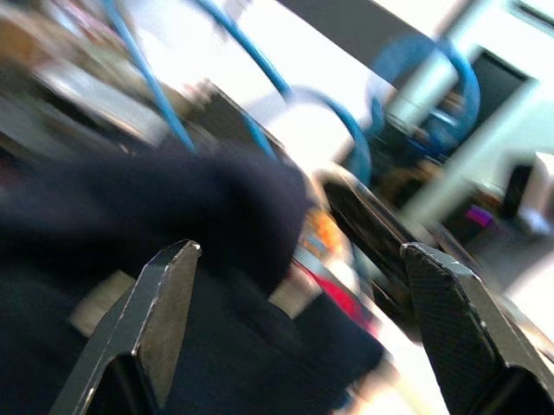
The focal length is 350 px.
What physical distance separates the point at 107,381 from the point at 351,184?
0.468 feet

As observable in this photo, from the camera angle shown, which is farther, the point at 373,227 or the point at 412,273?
the point at 373,227

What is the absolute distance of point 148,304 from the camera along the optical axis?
72mm

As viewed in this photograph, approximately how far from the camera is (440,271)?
3.40 inches

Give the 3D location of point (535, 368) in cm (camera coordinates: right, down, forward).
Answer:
(4.5, 2.9, 6.1)

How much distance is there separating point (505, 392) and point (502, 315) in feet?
0.05

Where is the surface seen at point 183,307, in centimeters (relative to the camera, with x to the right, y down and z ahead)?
(-2.6, 2.7, 9.5)

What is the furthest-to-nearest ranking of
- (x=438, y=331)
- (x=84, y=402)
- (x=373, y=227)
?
(x=373, y=227) → (x=438, y=331) → (x=84, y=402)

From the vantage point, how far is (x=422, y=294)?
0.10 m

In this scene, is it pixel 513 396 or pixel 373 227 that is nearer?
pixel 513 396

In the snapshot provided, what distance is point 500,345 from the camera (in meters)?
0.06

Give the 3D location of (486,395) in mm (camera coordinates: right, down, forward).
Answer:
(40, 36, 66)

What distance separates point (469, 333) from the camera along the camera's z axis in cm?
7.2

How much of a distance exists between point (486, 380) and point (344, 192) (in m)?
0.12

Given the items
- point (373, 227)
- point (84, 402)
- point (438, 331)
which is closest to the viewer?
point (84, 402)

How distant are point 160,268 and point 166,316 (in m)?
0.01

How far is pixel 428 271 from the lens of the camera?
0.306 feet

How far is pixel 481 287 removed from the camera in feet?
0.26

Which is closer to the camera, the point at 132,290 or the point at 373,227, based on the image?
the point at 132,290

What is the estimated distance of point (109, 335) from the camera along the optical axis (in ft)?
0.22

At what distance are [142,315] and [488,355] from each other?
0.07 m

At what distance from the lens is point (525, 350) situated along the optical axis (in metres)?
0.06
